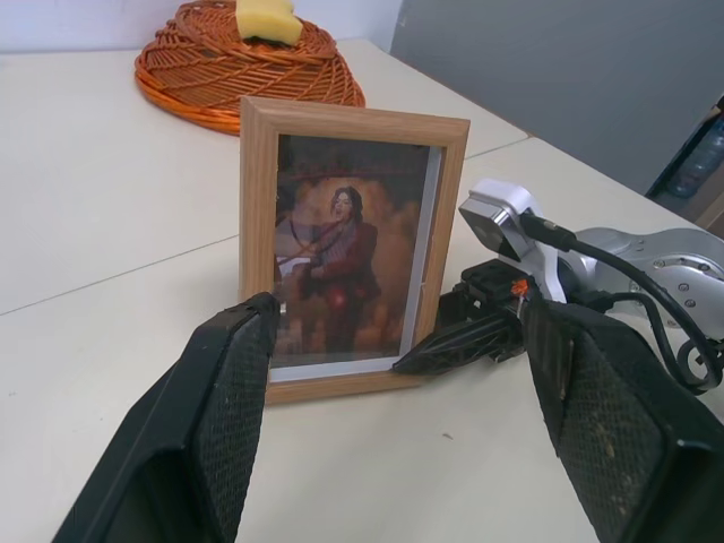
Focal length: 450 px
(1) How far is the spot at pixel (494, 375) from me, looking through this camera? A rough figure will do.
Solution: 30 cm
(2) quick check: the spot at pixel (214, 417) or the spot at pixel (279, 152) closer to cam?
Solution: the spot at pixel (214, 417)
(3) How much distance separates the camera from the spot at pixel (377, 292)? A rough figure will do.
Solution: 25 cm
(4) Do you think the spot at pixel (565, 279) or the spot at pixel (84, 430) is closer to the camera?
Solution: the spot at pixel (84, 430)
